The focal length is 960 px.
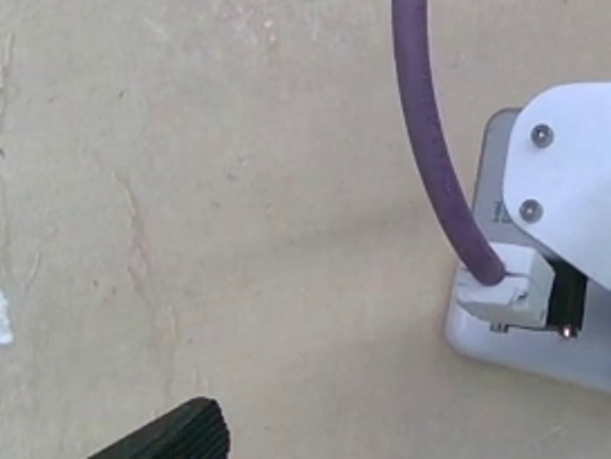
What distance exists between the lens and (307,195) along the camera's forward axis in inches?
13.97

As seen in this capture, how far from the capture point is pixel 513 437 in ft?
1.150

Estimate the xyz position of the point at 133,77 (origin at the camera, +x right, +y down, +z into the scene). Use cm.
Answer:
(-5.7, -5.3, 35.4)

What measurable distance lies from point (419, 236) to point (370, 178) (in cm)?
2.8

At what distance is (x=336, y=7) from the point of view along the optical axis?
0.368 m

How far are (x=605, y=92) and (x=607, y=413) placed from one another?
170 millimetres

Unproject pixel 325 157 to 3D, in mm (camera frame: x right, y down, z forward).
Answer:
(9, -26, 358)

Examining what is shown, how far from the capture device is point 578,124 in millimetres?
231

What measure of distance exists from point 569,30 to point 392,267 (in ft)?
0.403

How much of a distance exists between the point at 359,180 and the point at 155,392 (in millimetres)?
102

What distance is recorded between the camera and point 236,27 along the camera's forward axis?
1.185ft

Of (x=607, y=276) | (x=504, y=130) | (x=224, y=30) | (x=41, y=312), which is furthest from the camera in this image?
(x=224, y=30)

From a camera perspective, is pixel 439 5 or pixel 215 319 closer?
pixel 215 319

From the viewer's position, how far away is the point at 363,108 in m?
0.363

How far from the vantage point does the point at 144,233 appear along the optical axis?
0.346 metres

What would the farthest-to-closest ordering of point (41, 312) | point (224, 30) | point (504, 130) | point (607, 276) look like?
point (224, 30)
point (41, 312)
point (504, 130)
point (607, 276)

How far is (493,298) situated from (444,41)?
17.9cm

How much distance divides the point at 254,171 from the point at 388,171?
49mm

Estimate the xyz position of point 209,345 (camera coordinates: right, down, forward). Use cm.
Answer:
(-3.1, 4.0, 34.3)

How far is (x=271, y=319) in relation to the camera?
0.347 meters

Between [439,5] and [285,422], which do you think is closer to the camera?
[285,422]

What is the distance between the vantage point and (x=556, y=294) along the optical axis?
0.741ft

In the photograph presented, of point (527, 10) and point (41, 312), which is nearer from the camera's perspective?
point (41, 312)
